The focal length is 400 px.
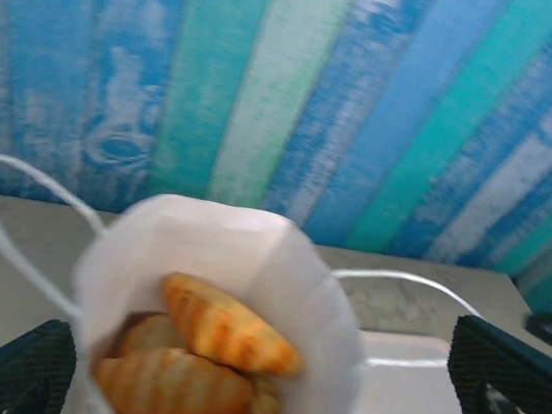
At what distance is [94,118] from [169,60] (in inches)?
5.30

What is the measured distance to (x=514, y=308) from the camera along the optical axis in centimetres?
82.3

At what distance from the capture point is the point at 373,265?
76.2cm

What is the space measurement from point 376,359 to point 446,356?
0.471 ft

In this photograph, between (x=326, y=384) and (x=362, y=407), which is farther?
(x=362, y=407)

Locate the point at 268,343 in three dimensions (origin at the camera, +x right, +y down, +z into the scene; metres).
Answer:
(-0.006, 0.115, 0.339)

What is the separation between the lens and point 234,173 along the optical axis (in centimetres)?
63.3

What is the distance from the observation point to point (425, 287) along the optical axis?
770 millimetres

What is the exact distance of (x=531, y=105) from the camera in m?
0.622

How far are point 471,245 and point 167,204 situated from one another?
0.725 meters

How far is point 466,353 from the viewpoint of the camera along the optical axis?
90 mm

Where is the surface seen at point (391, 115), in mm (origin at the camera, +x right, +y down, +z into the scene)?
(172, -137, 601)

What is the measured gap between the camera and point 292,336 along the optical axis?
36.3 centimetres

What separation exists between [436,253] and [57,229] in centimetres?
71.1

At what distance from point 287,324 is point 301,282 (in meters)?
0.047

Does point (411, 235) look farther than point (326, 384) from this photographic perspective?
Yes

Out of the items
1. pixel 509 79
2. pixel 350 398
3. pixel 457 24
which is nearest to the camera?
pixel 350 398

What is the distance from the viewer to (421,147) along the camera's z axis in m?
0.651

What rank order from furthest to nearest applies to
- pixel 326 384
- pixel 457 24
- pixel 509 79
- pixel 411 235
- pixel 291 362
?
pixel 411 235, pixel 509 79, pixel 457 24, pixel 291 362, pixel 326 384

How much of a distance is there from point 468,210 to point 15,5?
77.4cm

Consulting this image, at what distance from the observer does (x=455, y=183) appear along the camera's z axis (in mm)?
717

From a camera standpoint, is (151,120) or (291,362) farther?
(151,120)

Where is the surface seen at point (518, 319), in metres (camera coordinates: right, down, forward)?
(0.478, 0.221, 0.805)
